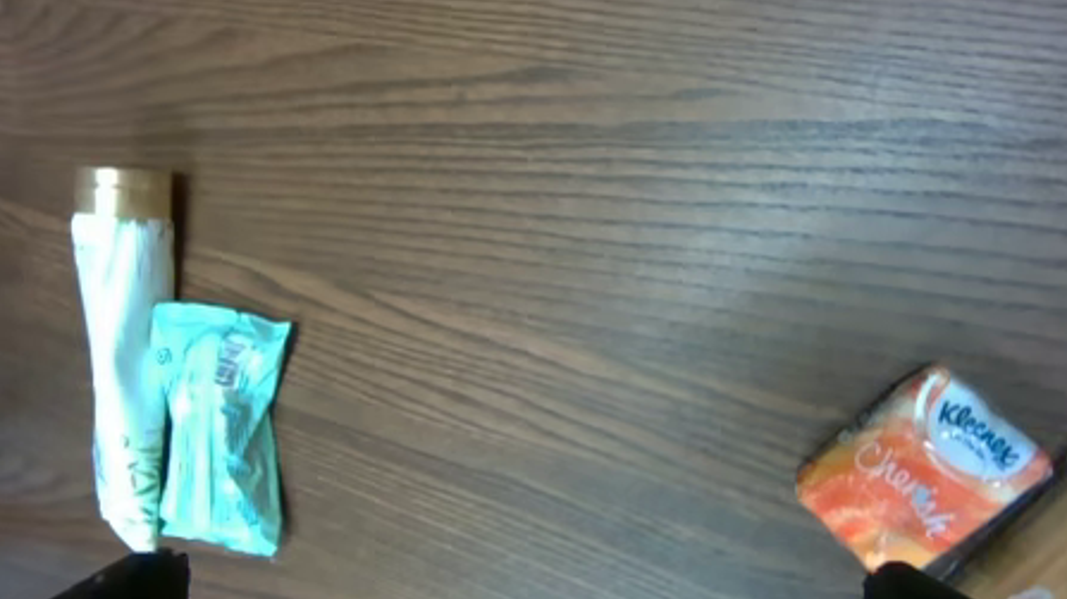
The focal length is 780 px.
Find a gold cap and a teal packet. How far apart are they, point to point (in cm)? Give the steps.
Gold cap: pixel (130, 194), depth ~ 39.5 cm
Teal packet: pixel (220, 349), depth ~ 39.7 cm
Difference in the image plane ~ 9.2 cm
Depth difference = 39.7 - 39.5 = 0.2 cm
Distance = sqrt(difference in the image plane**2 + depth difference**2) = sqrt(9.2**2 + 0.2**2) = 9.2 cm
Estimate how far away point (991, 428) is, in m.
0.270
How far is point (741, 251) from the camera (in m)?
0.323
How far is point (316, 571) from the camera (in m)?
0.416
